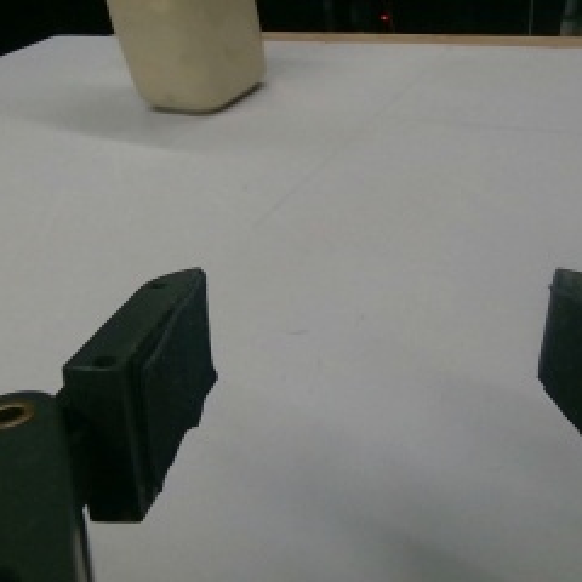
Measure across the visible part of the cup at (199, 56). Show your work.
Physical span ≈ 9.6 cm
Opposite edges: (124, 56), (263, 56)
Span in pixels = 263 − 124 = 139 px
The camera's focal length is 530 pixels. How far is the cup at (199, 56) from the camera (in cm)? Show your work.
Distance from the camera = focal length × physical span / span in pixels = 530 × 9.6 / 139 = 36.6 cm
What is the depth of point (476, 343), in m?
0.177
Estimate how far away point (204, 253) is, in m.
0.238
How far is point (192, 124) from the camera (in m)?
0.361
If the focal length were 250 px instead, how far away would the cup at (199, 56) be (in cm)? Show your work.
Distance from the camera = focal length × physical span / span in pixels = 250 × 9.6 / 139 = 17.3 cm
